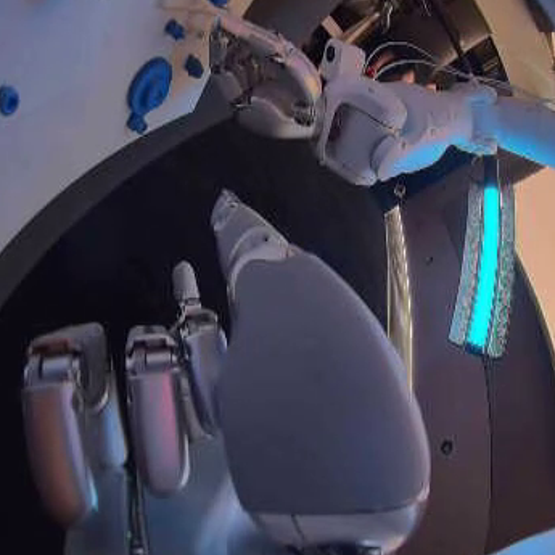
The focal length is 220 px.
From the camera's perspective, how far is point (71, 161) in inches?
5.99

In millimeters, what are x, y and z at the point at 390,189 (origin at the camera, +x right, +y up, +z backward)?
(1553, 984, -2731)

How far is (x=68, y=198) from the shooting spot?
7.70 inches

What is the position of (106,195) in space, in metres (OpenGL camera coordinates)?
(-0.281, 0.120, -0.285)

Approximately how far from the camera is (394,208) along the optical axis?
2.830m

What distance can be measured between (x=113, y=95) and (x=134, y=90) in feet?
0.079

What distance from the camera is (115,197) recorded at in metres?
0.300

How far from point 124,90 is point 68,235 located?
0.198 metres

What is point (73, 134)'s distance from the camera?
0.435 ft

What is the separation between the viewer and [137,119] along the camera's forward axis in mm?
207

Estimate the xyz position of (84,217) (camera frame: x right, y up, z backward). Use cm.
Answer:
(-29.8, 8.6, -25.1)

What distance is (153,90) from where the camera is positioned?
0.187 m

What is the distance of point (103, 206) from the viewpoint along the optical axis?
281 millimetres

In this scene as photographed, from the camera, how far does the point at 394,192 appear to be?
2750 mm
